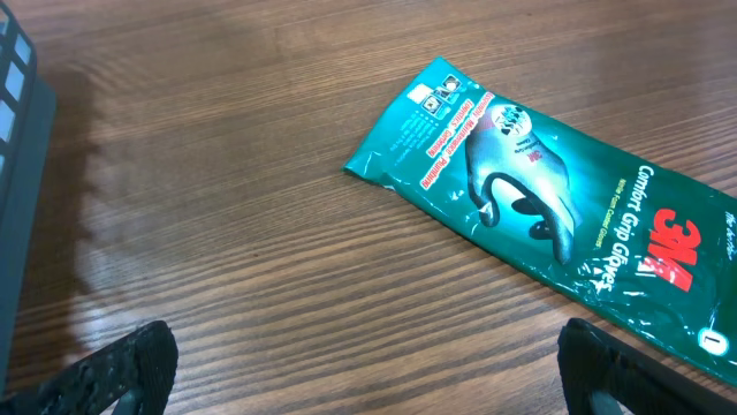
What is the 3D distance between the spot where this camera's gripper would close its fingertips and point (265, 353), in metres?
0.143

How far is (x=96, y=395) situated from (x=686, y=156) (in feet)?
1.254

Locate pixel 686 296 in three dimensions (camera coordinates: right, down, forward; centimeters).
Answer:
(19.6, 5.5, 22.8)

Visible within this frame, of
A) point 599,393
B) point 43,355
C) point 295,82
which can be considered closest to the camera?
point 599,393

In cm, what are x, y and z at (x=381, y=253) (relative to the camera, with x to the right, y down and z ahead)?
(0.8, 3.0, 24.7)

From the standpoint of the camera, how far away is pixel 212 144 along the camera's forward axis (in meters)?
0.287

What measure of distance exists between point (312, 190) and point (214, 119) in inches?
4.21

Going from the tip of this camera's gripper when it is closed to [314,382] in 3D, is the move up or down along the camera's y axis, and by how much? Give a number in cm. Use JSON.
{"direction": "down", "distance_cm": 6.4}

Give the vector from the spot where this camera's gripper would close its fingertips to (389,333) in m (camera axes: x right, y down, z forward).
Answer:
(0.013, 0.041, 0.127)

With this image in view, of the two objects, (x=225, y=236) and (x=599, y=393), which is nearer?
(x=599, y=393)

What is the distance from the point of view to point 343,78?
32.5cm

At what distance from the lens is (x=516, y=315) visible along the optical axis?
0.229m

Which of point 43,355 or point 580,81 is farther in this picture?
point 580,81

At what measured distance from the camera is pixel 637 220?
251mm

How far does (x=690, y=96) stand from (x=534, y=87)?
13.6 cm

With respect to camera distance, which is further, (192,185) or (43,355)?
(192,185)

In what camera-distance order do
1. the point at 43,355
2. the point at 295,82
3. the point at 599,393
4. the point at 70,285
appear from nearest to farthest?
the point at 599,393 < the point at 43,355 < the point at 70,285 < the point at 295,82

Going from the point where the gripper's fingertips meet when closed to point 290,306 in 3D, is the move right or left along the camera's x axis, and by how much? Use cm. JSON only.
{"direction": "left", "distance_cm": 4.7}

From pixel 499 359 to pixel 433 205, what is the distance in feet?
0.339

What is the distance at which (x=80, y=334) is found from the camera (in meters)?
0.217

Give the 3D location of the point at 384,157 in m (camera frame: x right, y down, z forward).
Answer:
(0.011, -0.037, 0.276)

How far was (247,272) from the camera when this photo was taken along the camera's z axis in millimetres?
238

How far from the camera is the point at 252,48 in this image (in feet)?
1.123

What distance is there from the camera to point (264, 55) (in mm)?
338

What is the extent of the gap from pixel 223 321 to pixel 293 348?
0.046 metres

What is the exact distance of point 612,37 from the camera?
1.182 feet

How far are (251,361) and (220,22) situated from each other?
0.315 meters
